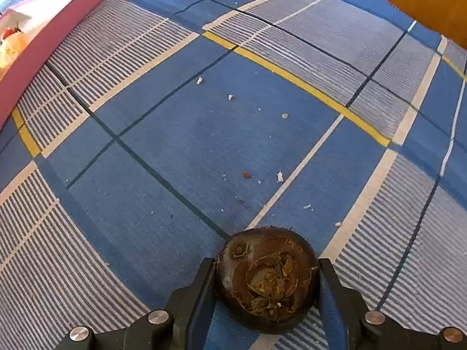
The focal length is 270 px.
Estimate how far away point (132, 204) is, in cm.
12.9
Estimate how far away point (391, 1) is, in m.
0.27
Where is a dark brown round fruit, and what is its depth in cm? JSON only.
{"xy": [267, 269], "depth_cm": 10.1}
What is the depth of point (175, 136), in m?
0.15
